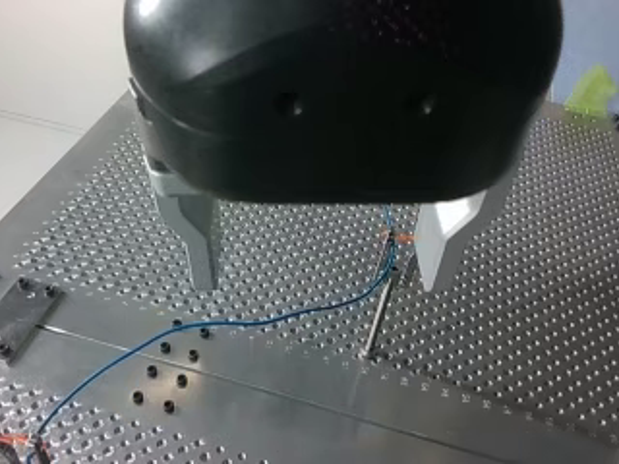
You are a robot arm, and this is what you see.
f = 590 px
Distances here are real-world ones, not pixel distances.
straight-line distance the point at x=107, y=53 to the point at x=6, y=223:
1.209 m
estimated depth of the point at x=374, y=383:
0.577 m
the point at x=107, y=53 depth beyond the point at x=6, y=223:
1.063 m
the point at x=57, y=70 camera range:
1.826 m
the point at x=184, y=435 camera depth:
0.510 m
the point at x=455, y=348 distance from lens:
0.623 m
